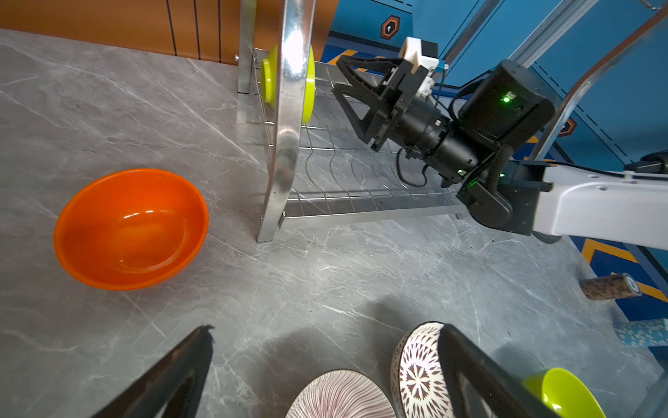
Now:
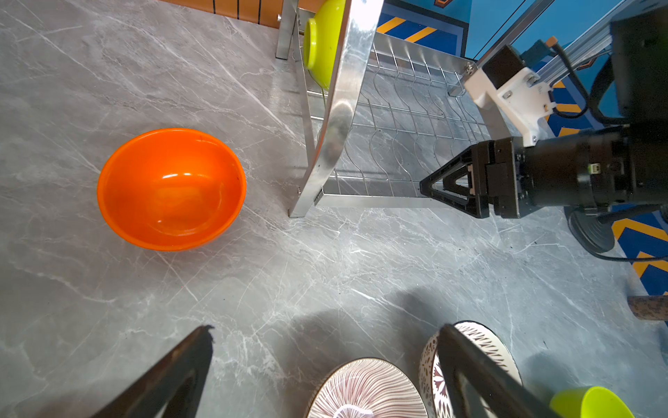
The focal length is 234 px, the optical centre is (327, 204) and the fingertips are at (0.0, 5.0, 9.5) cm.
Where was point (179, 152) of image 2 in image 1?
[140, 191]
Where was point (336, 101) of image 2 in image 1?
[280, 130]
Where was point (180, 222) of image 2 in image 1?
[143, 259]
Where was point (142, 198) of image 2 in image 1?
[103, 239]
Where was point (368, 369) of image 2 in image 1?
[339, 381]
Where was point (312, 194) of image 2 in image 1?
[274, 218]
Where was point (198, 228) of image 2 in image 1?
[163, 263]
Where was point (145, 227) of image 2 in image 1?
[106, 268]
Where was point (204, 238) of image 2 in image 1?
[168, 271]
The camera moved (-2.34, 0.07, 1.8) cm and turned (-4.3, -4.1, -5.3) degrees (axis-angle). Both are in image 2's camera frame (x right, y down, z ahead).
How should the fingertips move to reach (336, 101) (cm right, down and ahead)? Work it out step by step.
In image 1: (280, 130)
Lens distortion: small
Corrected for the turn = (280, 130) rotated by (4.3, 4.1, 5.3) degrees = (304, 108)
Shift in x = 304 - 336 = -32 px
Pixels from centre = 304 - 327 = -23 px
Depth = (focal length * move right - pixels from centre * move ahead) / shift = (234 * (-2.34) - (-23) * 1.8) / (-32) = (-547.56 - (-41.4)) / (-32) = -506.16 / (-32) = 15.8 cm
Right of the camera ~ 0.6 cm
Down from the camera ~ -6.5 cm
Offset = (right, down, depth) - fingertips = (0.6, -6.5, 15.8) - (0.0, 5.0, 9.5) = (0.6, -11.5, 6.3) cm
If I closed now, would that point be between the fingertips? no
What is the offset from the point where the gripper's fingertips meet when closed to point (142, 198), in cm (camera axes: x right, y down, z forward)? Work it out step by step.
In image 1: (103, 239)
Lens distortion: small
Corrected for the turn = (103, 239) rotated by (4.3, 4.1, 5.3) degrees = (133, 201)
Shift in x = 133 - 142 = -9 px, too small to triangulate
Depth by eye ~ 21.3 cm
Right of the camera = (x - centre x) * depth / focal length = (142 - 327) * 21.3 / 234 = -16.8 cm
Down from the camera = (y - centre y) * depth / focal length = (198 - 204) * 21.3 / 234 = -0.5 cm
Offset = (right, down, depth) - fingertips = (-16.8, -0.5, 21.3) - (0.0, 5.0, 9.5) = (-16.8, -5.5, 11.8) cm
If I closed now, would that point be between the fingertips? no
